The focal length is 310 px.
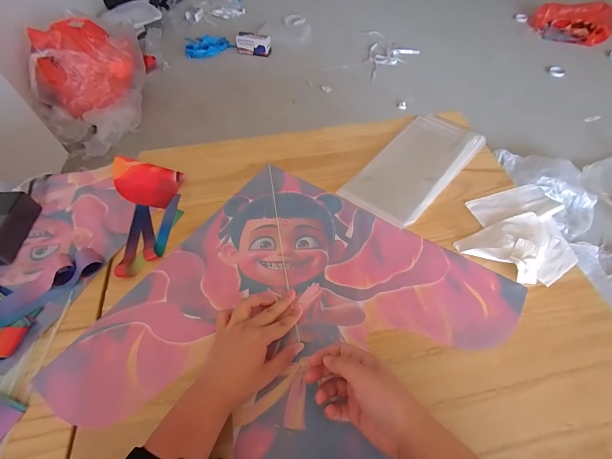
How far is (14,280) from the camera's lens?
1.682 ft

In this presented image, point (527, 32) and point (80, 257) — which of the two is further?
point (527, 32)

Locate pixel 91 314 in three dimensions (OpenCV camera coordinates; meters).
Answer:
(-0.333, 0.132, 0.477)

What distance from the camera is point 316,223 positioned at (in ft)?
1.881

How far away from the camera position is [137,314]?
0.480m

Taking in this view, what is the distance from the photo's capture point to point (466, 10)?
6.989 feet

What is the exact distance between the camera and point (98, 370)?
43.2 cm

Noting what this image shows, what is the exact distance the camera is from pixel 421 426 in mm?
291

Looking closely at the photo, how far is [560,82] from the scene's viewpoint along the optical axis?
1.577 metres

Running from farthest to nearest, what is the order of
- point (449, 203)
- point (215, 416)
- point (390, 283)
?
1. point (449, 203)
2. point (390, 283)
3. point (215, 416)

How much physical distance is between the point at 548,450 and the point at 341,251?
0.363m

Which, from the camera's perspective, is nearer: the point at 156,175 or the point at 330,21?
the point at 156,175

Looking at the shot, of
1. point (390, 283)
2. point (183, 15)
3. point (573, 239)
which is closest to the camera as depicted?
point (390, 283)

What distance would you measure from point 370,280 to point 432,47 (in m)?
1.939

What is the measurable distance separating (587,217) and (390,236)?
1045 millimetres

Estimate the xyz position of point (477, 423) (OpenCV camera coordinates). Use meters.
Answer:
(0.212, 0.240, 0.380)

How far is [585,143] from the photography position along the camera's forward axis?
1.323 m

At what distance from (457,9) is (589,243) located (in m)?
1.950

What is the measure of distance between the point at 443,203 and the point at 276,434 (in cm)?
47.1

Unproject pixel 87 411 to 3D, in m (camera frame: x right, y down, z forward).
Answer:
(-0.288, 0.241, 0.405)

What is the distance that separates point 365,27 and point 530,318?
221.1 cm

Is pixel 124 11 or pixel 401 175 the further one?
pixel 124 11

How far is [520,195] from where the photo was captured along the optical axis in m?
0.585
